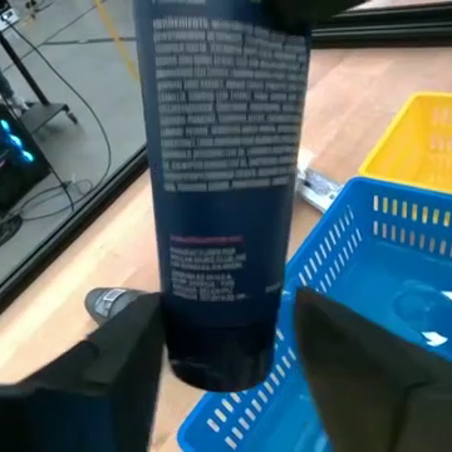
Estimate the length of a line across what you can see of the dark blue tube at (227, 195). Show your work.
Physical size ≈ 3.1 cm
Edges: (153, 195), (291, 195)
Size in the image = 291 − 153 = 138 px
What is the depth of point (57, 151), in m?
2.823
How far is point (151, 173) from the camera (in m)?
0.091
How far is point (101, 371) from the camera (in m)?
0.064
